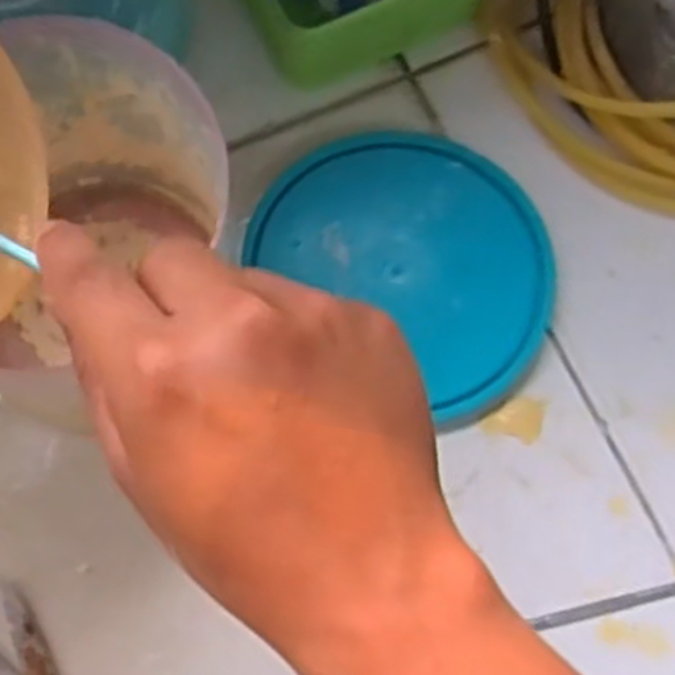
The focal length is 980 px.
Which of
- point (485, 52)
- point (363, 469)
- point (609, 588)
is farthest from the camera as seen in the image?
point (485, 52)

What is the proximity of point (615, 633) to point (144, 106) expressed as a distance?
13.90 inches

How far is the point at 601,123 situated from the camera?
22.16 inches

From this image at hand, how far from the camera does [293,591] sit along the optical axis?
245 mm

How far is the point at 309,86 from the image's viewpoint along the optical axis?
22.86 inches

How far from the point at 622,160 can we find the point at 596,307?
0.276ft

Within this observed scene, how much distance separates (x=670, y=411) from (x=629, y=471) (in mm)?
41

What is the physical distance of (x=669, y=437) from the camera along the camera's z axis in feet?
1.78

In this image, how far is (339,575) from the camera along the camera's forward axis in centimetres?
24.6

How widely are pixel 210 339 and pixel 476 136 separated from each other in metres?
0.39

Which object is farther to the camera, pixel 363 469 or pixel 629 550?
pixel 629 550

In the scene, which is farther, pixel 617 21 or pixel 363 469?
pixel 617 21

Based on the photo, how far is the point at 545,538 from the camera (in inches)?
20.49

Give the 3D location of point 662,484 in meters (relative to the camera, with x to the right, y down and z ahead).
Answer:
(0.171, 0.078, 0.534)

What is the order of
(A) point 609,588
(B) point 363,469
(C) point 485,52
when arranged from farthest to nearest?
(C) point 485,52
(A) point 609,588
(B) point 363,469

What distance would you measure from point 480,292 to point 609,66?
0.15m

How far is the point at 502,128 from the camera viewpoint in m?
0.58

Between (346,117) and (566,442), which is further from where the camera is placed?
(346,117)

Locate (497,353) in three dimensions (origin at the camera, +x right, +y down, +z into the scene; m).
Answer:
(0.086, 0.009, 0.538)

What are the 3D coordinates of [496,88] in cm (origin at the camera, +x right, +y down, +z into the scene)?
(9.3, -14.7, 58.7)

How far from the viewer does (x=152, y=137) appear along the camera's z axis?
511mm

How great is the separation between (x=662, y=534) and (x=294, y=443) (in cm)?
34.5

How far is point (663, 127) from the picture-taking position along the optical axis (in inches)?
21.33
